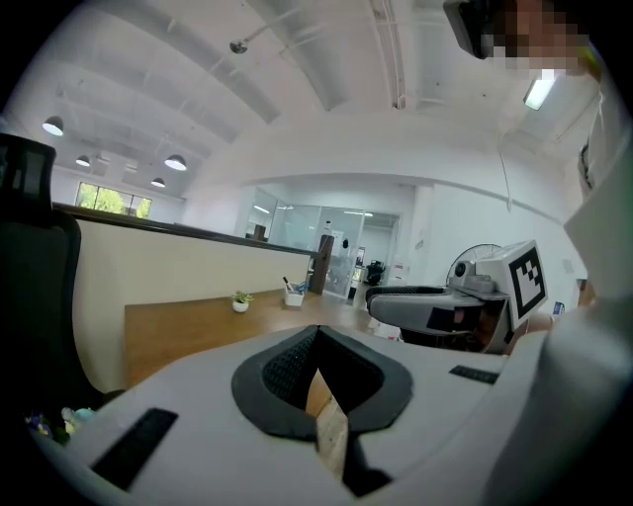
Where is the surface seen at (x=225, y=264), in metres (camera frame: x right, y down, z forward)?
(-0.435, 0.058, 0.640)

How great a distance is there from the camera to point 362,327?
64.3cm

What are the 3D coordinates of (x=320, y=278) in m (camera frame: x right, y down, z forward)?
(0.052, 0.351, 1.978)

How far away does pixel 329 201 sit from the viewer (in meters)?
3.91

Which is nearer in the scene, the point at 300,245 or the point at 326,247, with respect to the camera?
the point at 326,247

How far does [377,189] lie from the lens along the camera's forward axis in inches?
133.34

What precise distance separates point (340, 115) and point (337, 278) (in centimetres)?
355.3

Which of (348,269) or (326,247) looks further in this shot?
(348,269)

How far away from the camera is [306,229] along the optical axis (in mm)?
4312

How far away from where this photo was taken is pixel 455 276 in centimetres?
14.2

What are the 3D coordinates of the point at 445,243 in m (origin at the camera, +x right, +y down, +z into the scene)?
(1.387, -0.092, 1.320)

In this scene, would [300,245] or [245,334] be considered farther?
[300,245]

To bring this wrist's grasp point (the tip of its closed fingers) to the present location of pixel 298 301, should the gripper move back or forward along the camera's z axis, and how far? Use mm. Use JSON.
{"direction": "forward", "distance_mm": 653}

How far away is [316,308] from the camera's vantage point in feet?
2.55

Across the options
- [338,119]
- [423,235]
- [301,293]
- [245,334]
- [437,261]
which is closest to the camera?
[245,334]

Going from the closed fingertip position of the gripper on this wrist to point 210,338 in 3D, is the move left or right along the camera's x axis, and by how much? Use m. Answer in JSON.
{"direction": "left", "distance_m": 0.315}

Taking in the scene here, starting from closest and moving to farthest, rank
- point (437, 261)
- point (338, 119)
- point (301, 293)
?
point (301, 293) → point (437, 261) → point (338, 119)

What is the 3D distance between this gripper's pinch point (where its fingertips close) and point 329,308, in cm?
76.1

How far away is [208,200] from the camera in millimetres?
3653

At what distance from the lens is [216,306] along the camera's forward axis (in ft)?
1.72

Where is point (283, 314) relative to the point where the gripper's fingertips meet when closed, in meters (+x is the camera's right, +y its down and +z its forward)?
(-0.158, 0.227, 0.518)

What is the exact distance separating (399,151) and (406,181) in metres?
0.41

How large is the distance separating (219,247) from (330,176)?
1952 millimetres

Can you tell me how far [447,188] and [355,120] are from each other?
5.632 ft

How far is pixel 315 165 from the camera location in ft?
6.90

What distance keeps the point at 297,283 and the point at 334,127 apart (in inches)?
97.22

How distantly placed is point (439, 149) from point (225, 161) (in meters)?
4.72
